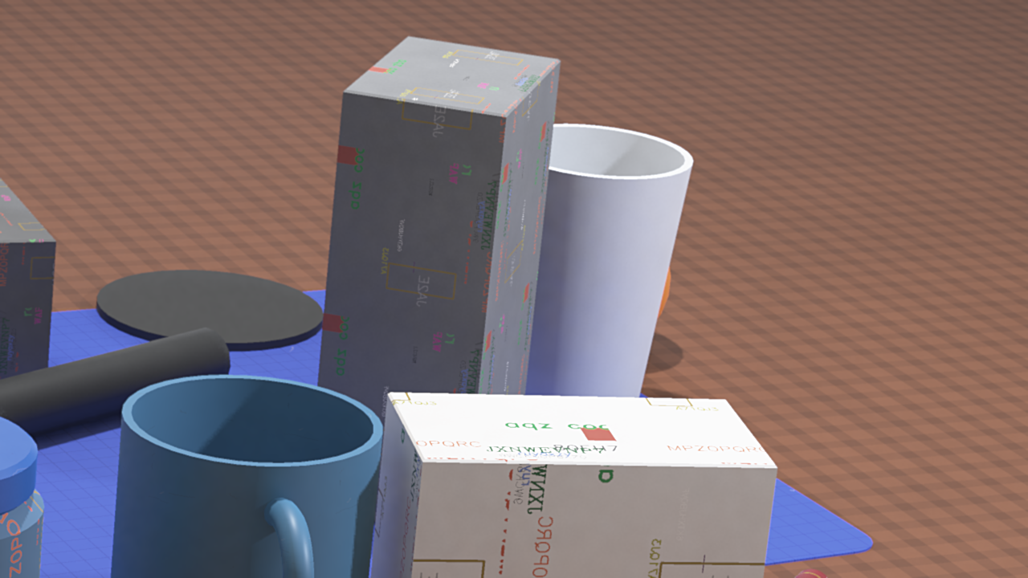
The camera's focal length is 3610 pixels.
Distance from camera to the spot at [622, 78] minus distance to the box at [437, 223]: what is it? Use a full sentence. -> Seen from the camera, the spot at [622, 78] lies further off than the box at [437, 223] by about 72 centimeters.
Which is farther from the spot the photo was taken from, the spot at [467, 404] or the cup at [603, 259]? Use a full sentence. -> Comparing the cup at [603, 259] and the spot at [467, 404], the more distant object is the cup at [603, 259].
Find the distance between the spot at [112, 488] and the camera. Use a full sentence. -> The camera depth at the spot at [112, 488] is 134 centimeters.
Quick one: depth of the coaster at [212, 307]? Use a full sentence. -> From where the picture was taken, the coaster at [212, 307] is about 154 centimeters away.
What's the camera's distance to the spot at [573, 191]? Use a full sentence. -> The camera's distance to the spot at [573, 191] comes out to 140 centimeters.
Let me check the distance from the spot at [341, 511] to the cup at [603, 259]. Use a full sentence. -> The straight-line distance between the spot at [341, 511] and the cup at [603, 259] is 27 centimeters.
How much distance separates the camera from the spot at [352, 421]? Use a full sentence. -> The spot at [352, 421] sits 122 centimeters from the camera.
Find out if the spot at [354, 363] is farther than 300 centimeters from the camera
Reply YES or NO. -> NO.
